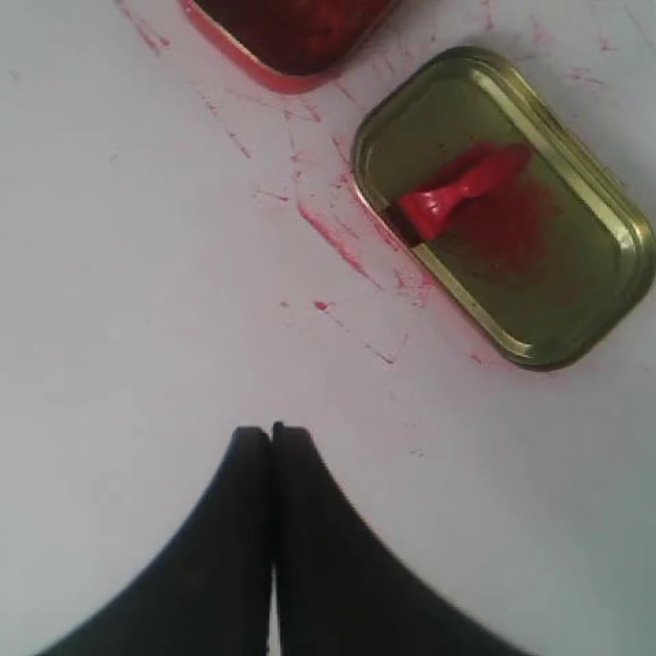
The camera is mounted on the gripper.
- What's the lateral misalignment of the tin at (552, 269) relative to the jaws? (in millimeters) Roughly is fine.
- 123 mm to the right.
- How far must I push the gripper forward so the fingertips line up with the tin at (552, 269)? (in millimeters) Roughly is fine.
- Roughly 174 mm.
